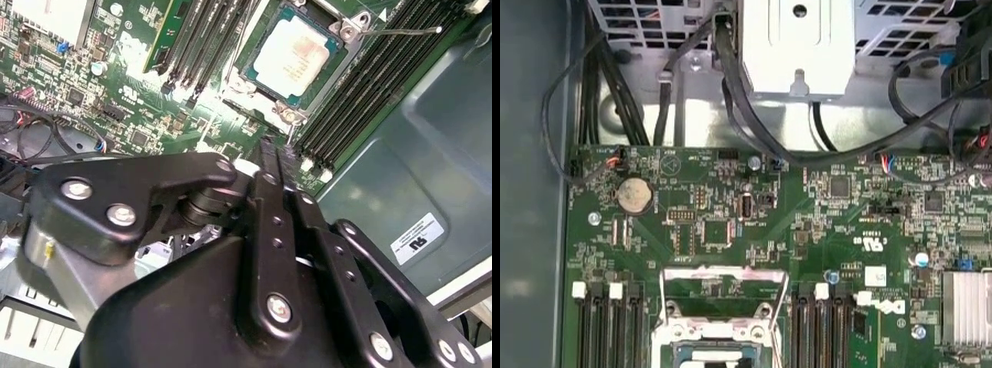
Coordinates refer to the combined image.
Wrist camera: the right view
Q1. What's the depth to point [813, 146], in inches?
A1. 11.2 in

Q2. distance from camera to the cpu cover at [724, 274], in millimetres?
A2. 256 mm

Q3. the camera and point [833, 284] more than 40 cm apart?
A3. No

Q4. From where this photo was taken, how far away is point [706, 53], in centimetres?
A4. 27.9 cm

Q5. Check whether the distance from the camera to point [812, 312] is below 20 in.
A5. Yes

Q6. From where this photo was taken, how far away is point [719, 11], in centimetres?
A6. 21.1 cm

